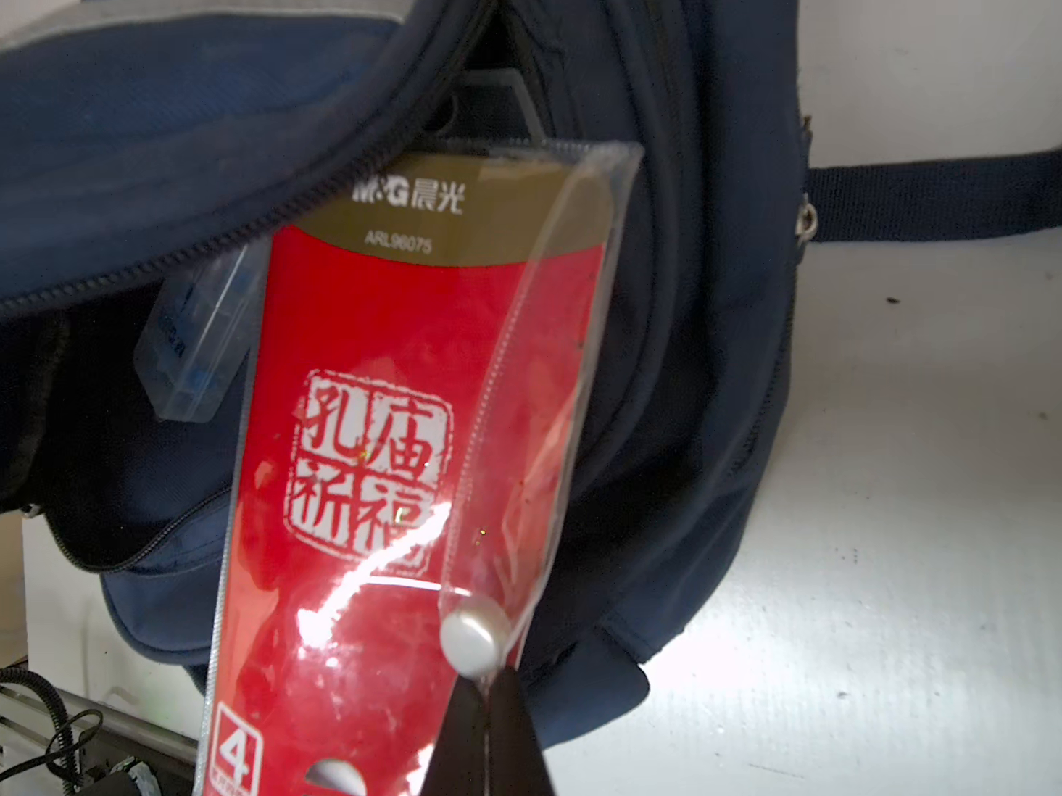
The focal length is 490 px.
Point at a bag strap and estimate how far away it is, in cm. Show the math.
Position in the image: (981, 192)
Edges: (988, 157), (999, 237)
Size in pixels = sqrt((999 - 988)**2 + (237 - 157)**2) = 81 px
Real size ~ 2.3 cm
Distance from the camera = focal length * real size / size in pixels = 490 * 2.3 / 81 = 13.9 cm
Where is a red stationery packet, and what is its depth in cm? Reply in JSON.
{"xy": [378, 480], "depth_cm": 11.2}
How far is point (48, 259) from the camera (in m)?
0.10
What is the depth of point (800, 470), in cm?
17.2
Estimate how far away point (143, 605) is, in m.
0.19
